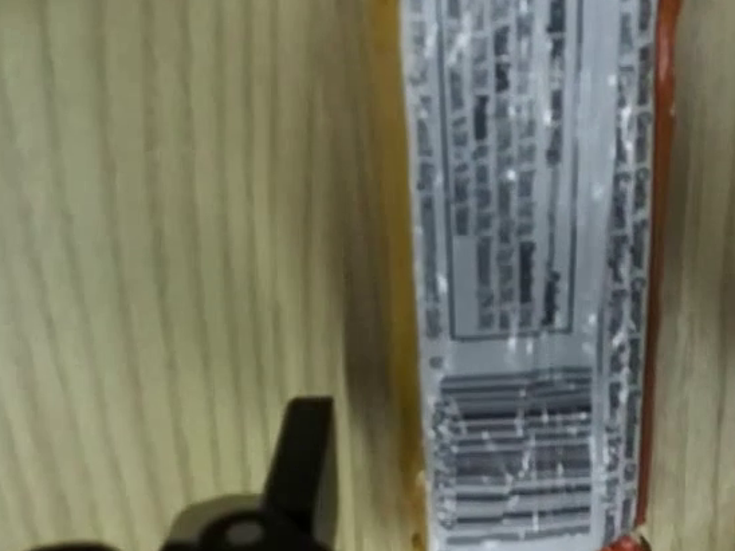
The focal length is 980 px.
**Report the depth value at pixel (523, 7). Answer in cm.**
The depth is 12.6 cm.

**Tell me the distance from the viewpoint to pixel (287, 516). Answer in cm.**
It's roughly 11.8 cm from the lens.

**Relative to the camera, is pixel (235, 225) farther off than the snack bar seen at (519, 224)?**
Yes.

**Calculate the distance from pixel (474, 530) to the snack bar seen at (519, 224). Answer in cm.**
Just about 5.3 cm.

